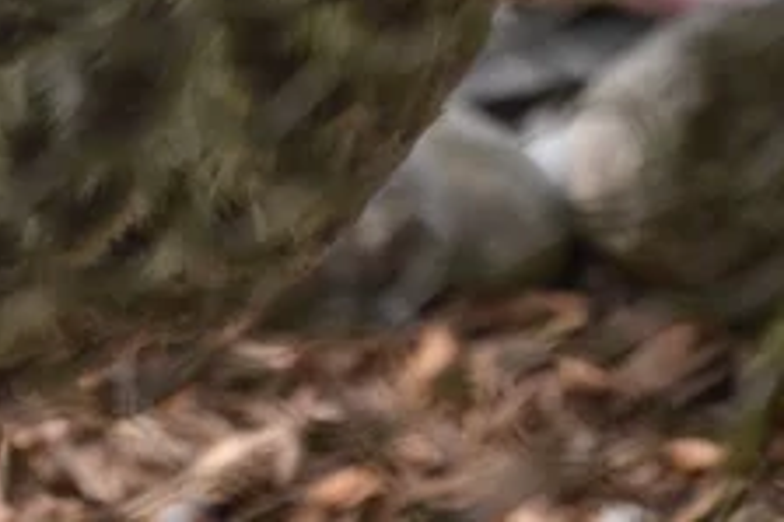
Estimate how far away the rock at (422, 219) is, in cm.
309.9
